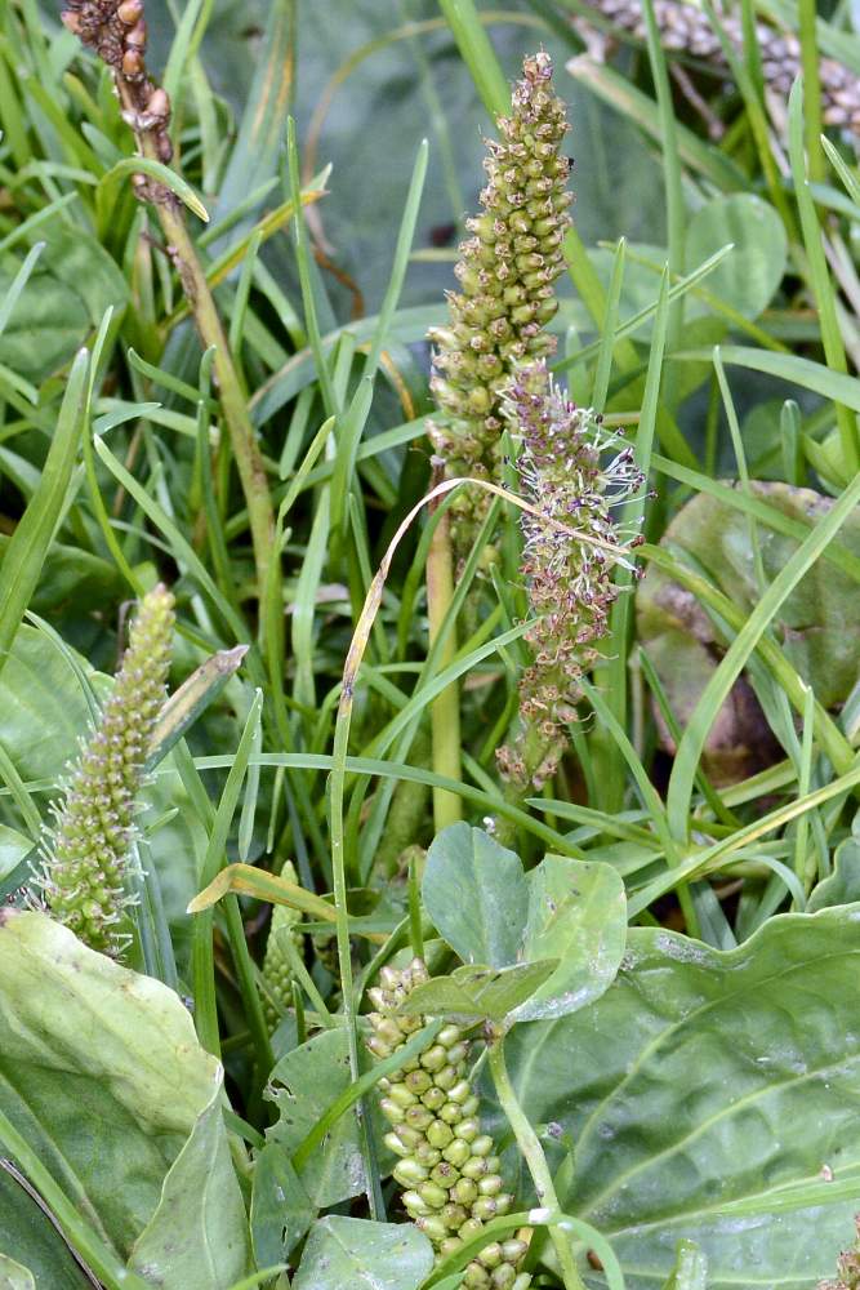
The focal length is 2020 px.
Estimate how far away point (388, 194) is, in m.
0.23
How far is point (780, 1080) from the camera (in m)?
0.15
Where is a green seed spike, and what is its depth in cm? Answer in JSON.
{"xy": [502, 280], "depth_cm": 14.5}
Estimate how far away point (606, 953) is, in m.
0.14
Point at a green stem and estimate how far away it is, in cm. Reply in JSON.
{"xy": [445, 655], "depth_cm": 16.8}
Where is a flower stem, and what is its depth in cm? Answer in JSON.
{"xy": [221, 360], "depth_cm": 17.8}
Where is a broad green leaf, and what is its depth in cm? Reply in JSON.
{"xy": [520, 928], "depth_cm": 14.6}
